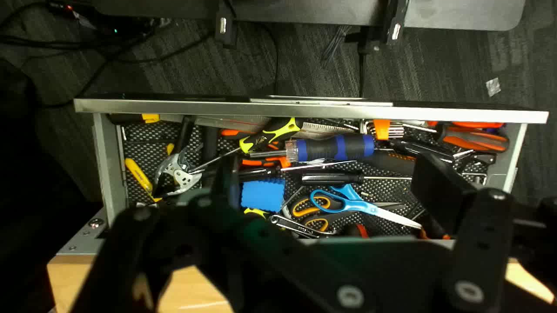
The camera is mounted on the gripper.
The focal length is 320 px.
| blue block pixel | (262, 195) |
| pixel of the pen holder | Pen holder not visible |
